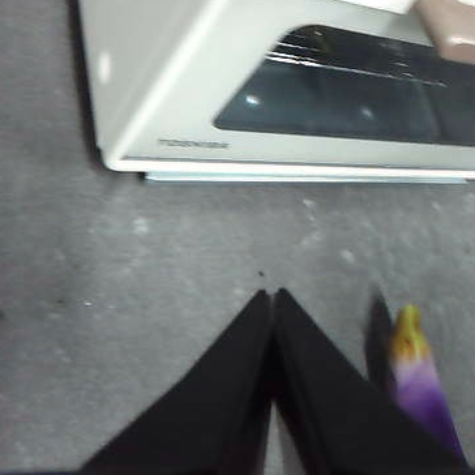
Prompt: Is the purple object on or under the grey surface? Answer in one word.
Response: On

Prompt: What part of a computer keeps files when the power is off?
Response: The storage drive

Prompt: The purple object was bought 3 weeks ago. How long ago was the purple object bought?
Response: 3 weeks ago

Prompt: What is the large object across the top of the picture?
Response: It is a white Toshiba oven with a dark window.

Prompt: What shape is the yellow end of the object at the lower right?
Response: It narrows to a rounded tip.

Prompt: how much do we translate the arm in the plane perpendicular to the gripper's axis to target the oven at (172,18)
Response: Depth aside, aligning with the oven at (172,18) needs a move of 4.1 centimeters to the left and 4.2 centimeters up.

